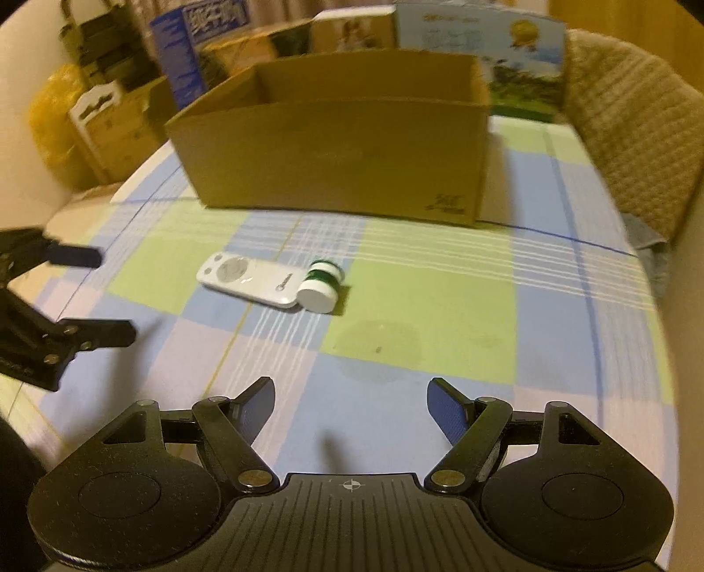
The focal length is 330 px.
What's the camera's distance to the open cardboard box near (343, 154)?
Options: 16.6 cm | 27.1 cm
27.1 cm
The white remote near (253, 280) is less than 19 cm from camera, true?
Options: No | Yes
No
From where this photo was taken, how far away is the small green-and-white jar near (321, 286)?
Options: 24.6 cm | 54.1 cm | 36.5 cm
24.6 cm
